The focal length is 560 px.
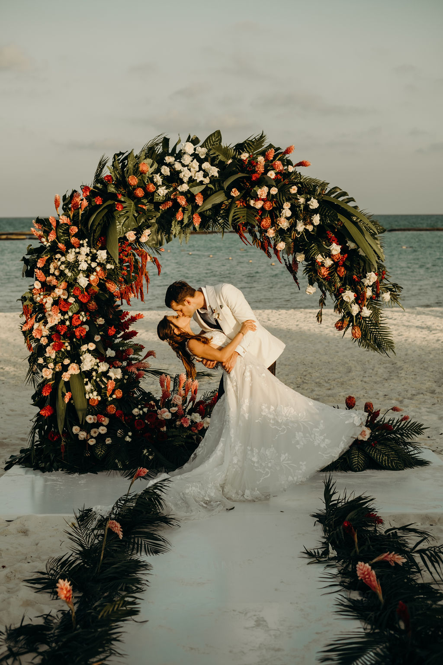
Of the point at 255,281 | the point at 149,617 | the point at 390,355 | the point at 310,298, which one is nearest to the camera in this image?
the point at 149,617

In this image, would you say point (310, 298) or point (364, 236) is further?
point (310, 298)

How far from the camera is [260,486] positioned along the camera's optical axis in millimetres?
4402

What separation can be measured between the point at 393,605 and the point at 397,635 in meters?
0.18

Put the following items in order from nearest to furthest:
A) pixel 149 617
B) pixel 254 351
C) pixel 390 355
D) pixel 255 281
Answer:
pixel 149 617
pixel 254 351
pixel 390 355
pixel 255 281

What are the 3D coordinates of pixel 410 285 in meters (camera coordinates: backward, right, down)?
(-25.06, 8.48, -2.12)

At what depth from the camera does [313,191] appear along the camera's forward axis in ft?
16.1

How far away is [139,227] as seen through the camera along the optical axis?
4.87 metres

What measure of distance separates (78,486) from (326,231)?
3059mm

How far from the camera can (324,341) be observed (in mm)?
12445

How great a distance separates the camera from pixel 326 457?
465 centimetres

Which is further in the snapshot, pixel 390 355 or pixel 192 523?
pixel 390 355

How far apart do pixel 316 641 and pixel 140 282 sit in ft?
10.8

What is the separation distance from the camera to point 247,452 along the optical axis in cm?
447

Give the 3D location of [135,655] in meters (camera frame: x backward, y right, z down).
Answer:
(-2.69, -0.41, 1.55)

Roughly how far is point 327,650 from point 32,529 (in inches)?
94.1

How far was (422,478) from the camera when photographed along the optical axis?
488 cm

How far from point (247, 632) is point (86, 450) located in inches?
104

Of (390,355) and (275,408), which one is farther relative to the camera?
(390,355)

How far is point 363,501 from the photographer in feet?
13.3

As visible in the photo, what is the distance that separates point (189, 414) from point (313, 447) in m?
1.55

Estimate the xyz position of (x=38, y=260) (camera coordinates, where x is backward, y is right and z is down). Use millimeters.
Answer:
(-4863, -1594, -627)

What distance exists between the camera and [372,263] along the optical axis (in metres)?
4.79
